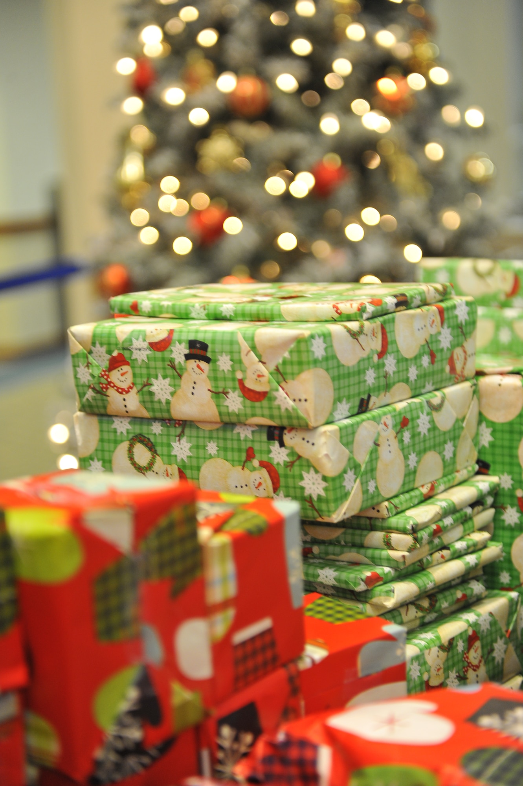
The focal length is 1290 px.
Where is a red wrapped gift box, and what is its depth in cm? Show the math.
Location: (250, 585)
Edges: (247, 497), (254, 681)
Size in the image = sqrt((254 - 247)^2 + (681 - 497)^2) = 184 px
Physical size ≈ 14.8 cm
Distance from the camera = focal length * physical size / size in the image = 1290 * 14.8 / 184 = 103.8 cm
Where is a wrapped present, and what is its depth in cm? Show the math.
Location: (270, 362)
Edges: (75, 378), (474, 349)
Size in the image = sqrt((474 - 75)^2 + (378 - 349)^2) = 400 px
Physical size ≈ 37.4 cm
Distance from the camera = focal length * physical size / size in the image = 1290 * 37.4 / 400 = 120.6 cm
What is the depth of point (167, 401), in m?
1.223
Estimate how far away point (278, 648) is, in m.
1.060
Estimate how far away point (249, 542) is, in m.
1.024
